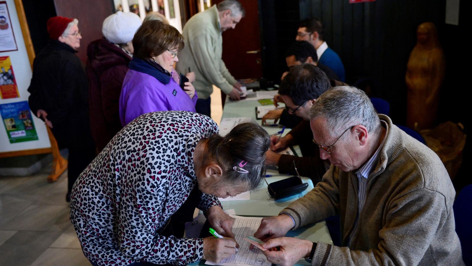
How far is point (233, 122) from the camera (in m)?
3.22
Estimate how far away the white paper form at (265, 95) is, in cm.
427.7
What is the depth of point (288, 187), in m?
1.94
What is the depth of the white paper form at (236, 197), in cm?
197.4
